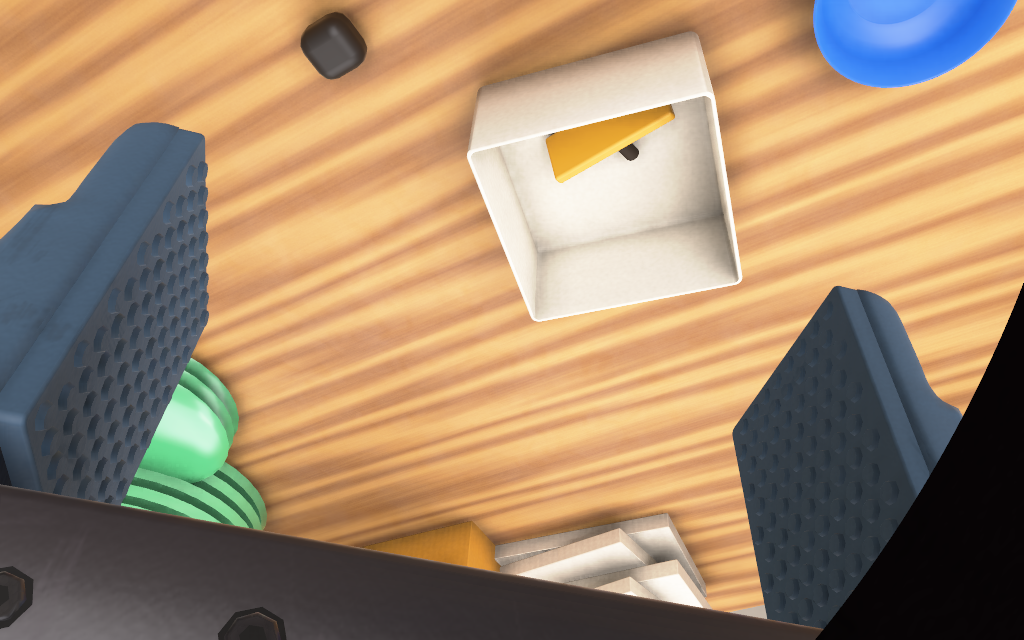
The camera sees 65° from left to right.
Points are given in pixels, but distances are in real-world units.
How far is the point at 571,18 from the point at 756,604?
1.065 m

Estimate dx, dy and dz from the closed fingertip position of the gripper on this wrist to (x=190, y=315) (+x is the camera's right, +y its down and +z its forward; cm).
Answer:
(-4.8, 0.2, -0.9)

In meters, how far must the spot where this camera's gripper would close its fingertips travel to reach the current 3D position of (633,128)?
0.604

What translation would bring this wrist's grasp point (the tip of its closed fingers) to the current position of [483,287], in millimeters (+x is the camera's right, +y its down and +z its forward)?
(-31, -34, 773)

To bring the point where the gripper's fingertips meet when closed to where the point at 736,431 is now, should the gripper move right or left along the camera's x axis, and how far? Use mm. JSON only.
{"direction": "right", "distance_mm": 42}

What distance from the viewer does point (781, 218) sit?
0.819 metres

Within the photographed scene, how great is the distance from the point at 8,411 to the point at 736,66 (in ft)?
2.358

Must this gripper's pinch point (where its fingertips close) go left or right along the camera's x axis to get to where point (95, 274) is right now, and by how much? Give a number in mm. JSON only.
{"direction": "left", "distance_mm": 45}

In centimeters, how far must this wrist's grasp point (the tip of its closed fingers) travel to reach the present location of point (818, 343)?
4.9

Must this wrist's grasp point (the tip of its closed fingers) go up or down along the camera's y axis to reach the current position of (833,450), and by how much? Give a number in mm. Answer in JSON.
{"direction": "down", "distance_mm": 21}

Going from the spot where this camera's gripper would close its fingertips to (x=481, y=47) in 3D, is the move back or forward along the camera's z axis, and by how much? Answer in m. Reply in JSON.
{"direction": "forward", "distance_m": 0.579}

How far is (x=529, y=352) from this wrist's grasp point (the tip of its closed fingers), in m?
0.842

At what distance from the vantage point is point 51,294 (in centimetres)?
8.4

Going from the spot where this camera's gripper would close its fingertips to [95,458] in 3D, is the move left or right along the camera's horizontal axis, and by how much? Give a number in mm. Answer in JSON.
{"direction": "left", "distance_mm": 48}

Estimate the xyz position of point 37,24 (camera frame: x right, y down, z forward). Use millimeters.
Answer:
(-420, -261, 716)

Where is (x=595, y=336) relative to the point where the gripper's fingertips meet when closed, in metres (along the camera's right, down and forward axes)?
(0.099, 0.022, 0.817)

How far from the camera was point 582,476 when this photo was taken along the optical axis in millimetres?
1140

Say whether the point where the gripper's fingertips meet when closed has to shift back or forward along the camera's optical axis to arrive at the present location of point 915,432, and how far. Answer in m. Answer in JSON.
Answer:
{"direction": "back", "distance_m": 0.027}

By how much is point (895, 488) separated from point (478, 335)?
0.861m

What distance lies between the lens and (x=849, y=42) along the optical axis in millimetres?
672
